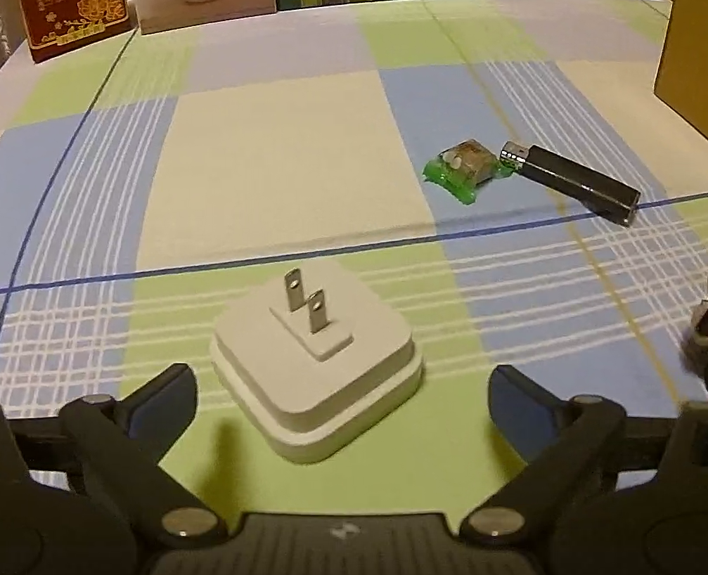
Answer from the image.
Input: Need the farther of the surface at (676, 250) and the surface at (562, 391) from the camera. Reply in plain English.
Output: The surface at (676, 250) is the farther one.
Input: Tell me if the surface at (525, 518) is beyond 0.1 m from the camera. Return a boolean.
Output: false
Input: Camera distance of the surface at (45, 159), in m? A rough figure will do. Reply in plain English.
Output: Maybe 0.30 m.
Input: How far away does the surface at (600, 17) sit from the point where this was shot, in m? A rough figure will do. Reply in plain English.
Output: Looks like 0.45 m.
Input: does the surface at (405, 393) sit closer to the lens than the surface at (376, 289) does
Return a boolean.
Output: true
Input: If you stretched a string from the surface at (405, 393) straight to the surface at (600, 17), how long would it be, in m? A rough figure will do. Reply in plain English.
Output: Around 0.48 m, point to point.
